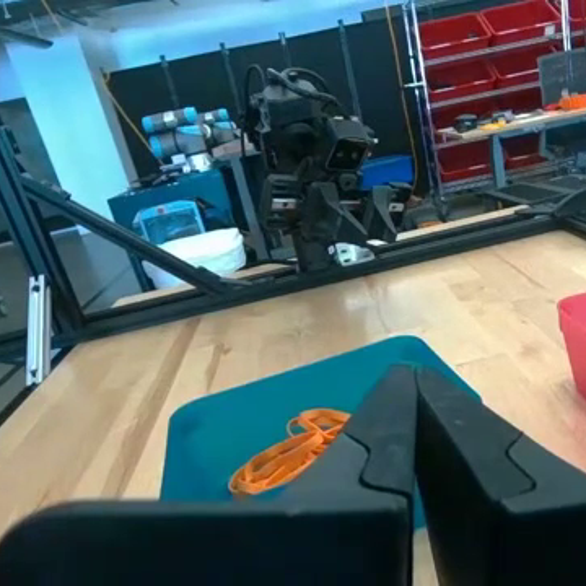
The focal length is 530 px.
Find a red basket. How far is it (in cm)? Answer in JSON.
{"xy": [454, 34], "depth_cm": 347.9}
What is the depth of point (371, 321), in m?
0.610
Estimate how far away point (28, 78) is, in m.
4.161
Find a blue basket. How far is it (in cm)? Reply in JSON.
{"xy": [230, 424], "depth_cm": 37.9}
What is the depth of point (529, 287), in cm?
60.9
